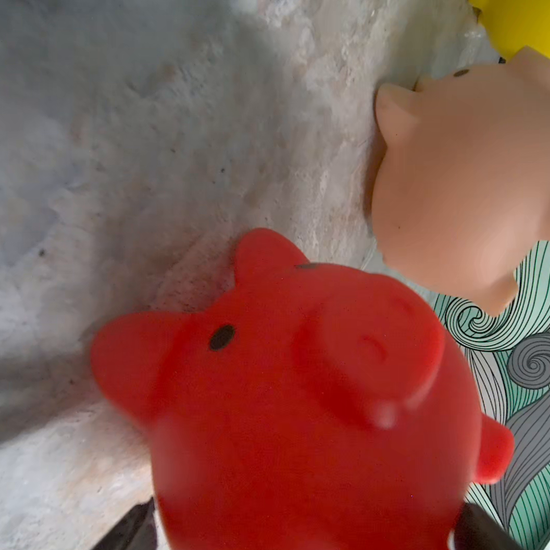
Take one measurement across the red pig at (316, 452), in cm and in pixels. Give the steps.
True size ≈ 8.6 cm
Edges: (169, 541), (466, 363)
Size in pixels = √((466 - 169)² + (541 - 363)²) = 346 px
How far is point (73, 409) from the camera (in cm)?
10.1
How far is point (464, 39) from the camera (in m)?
0.259
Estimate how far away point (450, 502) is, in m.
0.081
